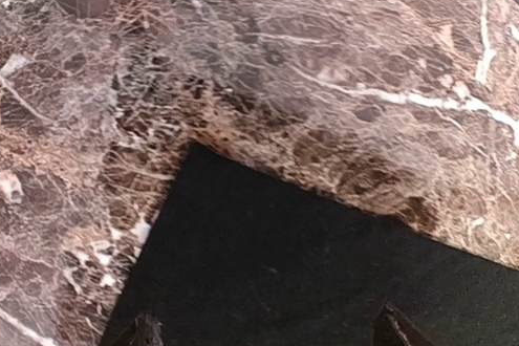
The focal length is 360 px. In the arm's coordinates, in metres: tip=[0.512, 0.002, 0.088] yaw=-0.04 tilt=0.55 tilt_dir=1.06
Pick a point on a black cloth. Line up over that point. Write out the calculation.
Black cloth: at (265, 278)
Spot straight below the gripper: (228, 265)
Gap right in the image ≈ 0.018 m
Gap up in the image ≈ -0.007 m
Image right, in the arm's axes = (cos(yaw), sin(yaw)) = (cos(-0.04), sin(-0.04)) = (0.999, -0.040)
Image up, in the arm's axes = (-sin(yaw), cos(yaw)) = (0.040, 0.999)
Move = gap right · image right + gap up · image up = 0.018 · (0.999, -0.040) + (-0.007) · (0.040, 0.999) = (0.018, -0.008) m
Goal = tip + move = (0.512, 0.002) + (0.018, -0.008) = (0.530, -0.006) m
Distance to move = √(0.018² + (-0.008)²) = 0.01970 m
Lined up before moving (within 0.02 m)? 0.01970 < 0.02, so yes
